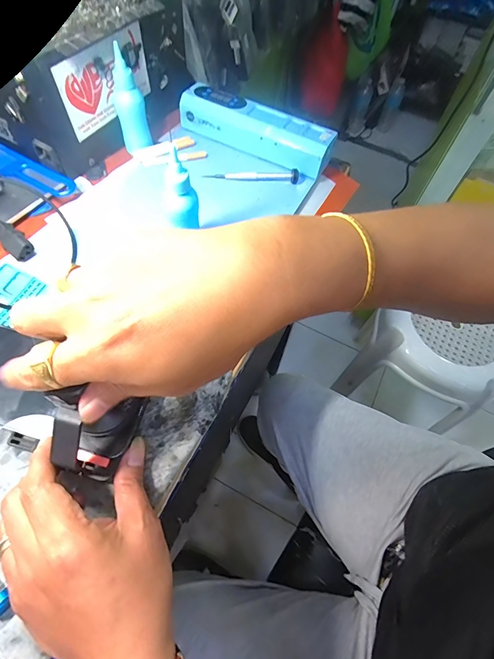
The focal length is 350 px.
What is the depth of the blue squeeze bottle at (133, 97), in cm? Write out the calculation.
Endpoints: (113, 41), (143, 149)
Physical size ≈ 13.4 cm
Apparent size = √((143 − 113)² + (149 − 41)²) = 112 px
Depth = focal length × physical size ÷ apparent size = 350 × 13.4 ÷ 112 = 41.9 cm
